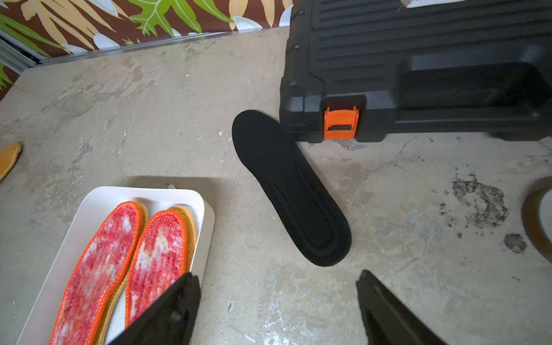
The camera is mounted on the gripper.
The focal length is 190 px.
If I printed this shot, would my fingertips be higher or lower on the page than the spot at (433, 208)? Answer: lower
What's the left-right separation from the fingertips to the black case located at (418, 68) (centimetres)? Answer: 14.6 cm right
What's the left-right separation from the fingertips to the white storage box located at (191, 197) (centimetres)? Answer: 11.0 cm left
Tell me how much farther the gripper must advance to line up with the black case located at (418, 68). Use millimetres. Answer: 162 mm
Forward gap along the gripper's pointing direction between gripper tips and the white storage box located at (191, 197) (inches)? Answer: 5.8 in
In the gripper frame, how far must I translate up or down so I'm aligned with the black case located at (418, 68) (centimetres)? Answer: 8.8 cm up
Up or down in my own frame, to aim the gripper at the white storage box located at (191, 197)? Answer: down
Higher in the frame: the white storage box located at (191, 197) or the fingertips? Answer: the white storage box located at (191, 197)
